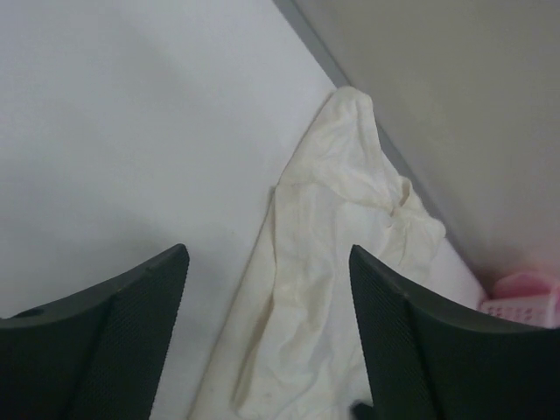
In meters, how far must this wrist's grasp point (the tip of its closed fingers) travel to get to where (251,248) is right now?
0.11

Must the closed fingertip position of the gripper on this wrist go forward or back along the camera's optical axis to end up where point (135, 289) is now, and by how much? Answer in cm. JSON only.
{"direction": "back", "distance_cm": 5.2}

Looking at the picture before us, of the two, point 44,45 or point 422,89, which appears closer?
point 44,45

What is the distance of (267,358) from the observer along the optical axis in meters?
0.25

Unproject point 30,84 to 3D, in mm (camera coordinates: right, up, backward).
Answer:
(-124, 64, -168)

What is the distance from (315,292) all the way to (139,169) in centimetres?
16.2

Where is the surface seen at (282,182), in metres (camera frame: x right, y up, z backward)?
(0.002, 0.025, -0.278)

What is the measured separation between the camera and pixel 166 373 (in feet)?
0.69

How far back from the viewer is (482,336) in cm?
5.3

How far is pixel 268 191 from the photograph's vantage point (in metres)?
0.27

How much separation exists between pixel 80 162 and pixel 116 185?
0.02 meters

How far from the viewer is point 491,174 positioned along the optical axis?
0.38 metres

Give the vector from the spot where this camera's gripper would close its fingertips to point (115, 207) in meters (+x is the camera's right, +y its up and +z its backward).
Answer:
(-0.087, 0.020, -0.044)

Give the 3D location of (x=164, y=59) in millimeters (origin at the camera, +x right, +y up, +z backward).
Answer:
(-73, 97, -215)

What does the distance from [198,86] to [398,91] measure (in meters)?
0.20

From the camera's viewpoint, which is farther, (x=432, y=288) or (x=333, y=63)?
(x=432, y=288)

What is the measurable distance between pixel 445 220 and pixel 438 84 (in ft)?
0.80

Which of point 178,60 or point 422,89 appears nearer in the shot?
point 178,60

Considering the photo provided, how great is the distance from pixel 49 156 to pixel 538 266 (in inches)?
23.89

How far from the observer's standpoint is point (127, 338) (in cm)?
9.3

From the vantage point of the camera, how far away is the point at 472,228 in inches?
19.32

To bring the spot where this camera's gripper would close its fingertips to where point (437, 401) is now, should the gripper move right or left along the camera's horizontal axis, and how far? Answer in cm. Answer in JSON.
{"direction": "right", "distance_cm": 3.8}

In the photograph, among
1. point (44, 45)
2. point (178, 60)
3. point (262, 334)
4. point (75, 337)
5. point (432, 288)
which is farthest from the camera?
point (432, 288)

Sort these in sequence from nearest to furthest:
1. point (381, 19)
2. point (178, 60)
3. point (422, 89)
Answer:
point (178, 60) → point (381, 19) → point (422, 89)

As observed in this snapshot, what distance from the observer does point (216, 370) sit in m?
0.23

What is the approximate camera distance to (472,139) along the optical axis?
0.35 meters

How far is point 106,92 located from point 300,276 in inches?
7.35
